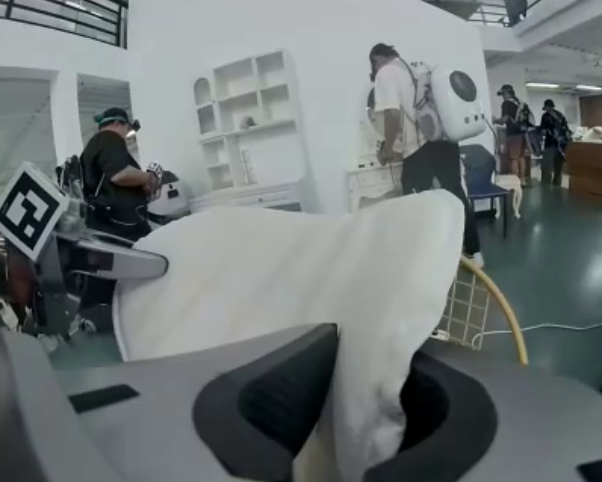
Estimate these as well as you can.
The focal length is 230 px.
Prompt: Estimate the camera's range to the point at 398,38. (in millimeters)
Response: 1449 mm.

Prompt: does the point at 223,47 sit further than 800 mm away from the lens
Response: Yes.

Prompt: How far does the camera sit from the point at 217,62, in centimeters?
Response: 189.6 cm.

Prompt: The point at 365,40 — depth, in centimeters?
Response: 152.9 cm.

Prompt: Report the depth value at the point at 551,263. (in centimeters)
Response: 98.6 cm.

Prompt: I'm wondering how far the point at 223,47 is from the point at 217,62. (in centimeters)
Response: 16.4 cm.

